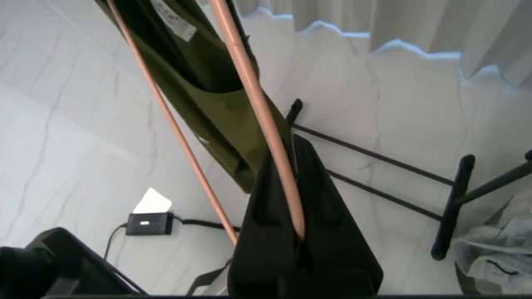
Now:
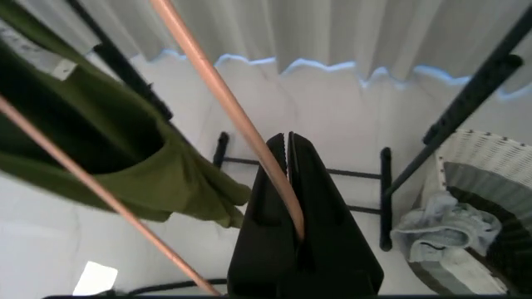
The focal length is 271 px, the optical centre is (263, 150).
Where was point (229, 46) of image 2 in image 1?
[324, 13]
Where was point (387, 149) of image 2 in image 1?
[471, 157]
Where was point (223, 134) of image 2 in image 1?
[297, 101]
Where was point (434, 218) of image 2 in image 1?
[513, 239]
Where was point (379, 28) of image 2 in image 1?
[509, 17]
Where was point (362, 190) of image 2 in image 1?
[430, 192]
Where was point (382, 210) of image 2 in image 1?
[445, 218]
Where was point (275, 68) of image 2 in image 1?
[367, 44]
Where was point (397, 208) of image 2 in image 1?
[465, 219]
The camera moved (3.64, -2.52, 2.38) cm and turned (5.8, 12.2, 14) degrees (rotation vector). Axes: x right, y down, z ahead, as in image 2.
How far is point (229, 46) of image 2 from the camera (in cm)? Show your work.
Same point in image 1: (324, 13)
Lens distortion: small
With the camera's turn undone = (324, 13) rotated by (-5.8, -12.2, -14) degrees = (235, 44)
Parallax in x = 235 - 229 = 6 px, too small to triangulate
Depth ≈ 144.3 cm
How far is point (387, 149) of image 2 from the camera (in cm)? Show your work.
Same point in image 1: (471, 157)
Lens distortion: small
With the camera's turn undone = (471, 157) rotated by (-5.8, -12.2, -14) degrees = (391, 144)
Parallax in y = 144 - 149 = -5 px, too small to triangulate
Depth ≈ 110.8 cm
